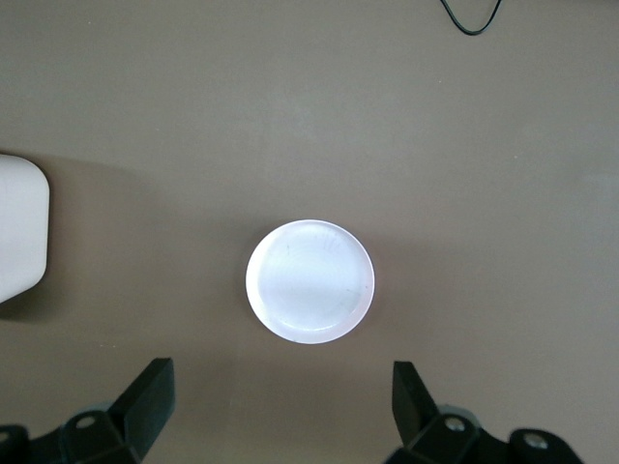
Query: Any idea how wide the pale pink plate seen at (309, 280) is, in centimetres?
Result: Something like 18.6 centimetres.
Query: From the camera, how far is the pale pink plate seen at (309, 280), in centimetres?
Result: Estimated at 55.4 centimetres.
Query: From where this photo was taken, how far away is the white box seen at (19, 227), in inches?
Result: It's roughly 18.6 inches from the lens.
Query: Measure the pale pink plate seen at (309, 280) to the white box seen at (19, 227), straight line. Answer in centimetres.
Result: ~38.6 centimetres
